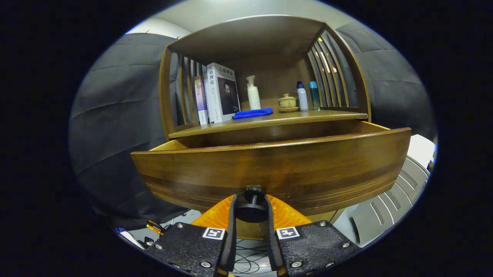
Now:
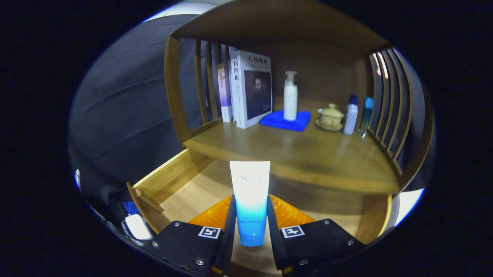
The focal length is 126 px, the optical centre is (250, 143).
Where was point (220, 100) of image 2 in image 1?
[198, 105]
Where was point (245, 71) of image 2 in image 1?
[218, 78]
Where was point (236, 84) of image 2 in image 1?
[212, 87]
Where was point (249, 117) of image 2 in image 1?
[223, 113]
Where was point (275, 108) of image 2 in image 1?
[242, 109]
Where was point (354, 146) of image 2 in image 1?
[313, 114]
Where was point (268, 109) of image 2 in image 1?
[237, 110]
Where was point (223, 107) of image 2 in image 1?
[200, 111]
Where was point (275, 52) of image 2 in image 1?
[236, 67]
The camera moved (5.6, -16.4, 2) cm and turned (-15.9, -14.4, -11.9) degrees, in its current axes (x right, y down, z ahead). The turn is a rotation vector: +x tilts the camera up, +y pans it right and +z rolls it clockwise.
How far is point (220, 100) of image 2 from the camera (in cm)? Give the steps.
Same point in image 1: (198, 105)
Lens distortion: too large to triangulate
Depth ≈ 41.3 cm
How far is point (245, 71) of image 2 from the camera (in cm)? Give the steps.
Same point in image 1: (218, 78)
Lens distortion: too large to triangulate
Depth ≈ 30.4 cm
